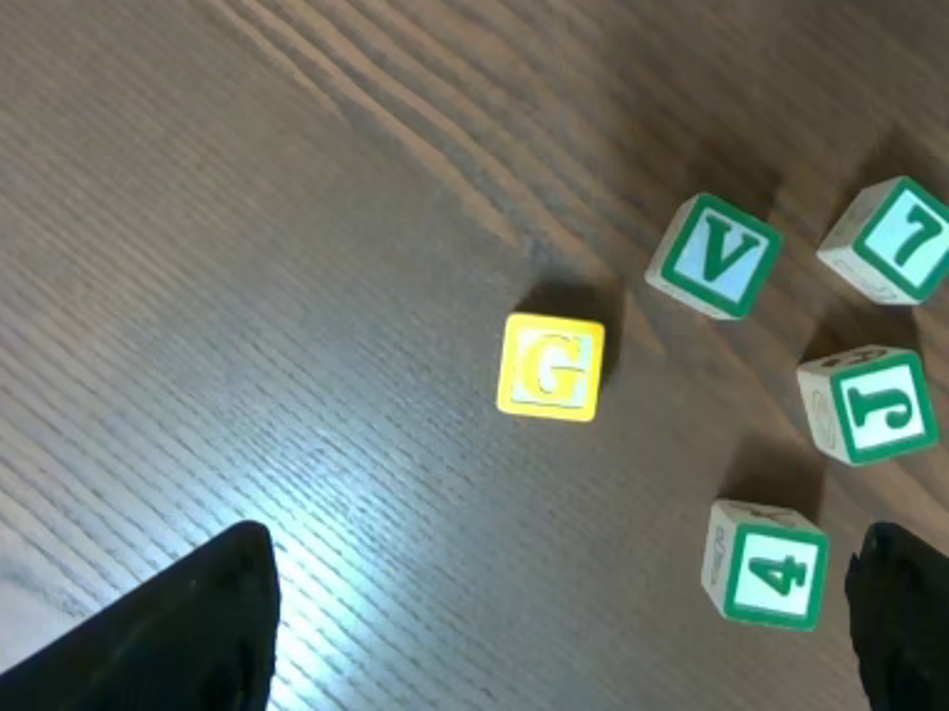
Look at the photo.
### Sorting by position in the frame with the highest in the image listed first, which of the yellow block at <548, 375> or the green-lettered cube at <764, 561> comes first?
the yellow block

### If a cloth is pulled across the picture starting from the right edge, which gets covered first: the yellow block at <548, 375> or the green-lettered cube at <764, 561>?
the green-lettered cube

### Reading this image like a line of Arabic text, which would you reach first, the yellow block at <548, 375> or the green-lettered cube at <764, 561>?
the green-lettered cube

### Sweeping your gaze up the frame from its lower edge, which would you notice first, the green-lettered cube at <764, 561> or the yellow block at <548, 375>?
the green-lettered cube

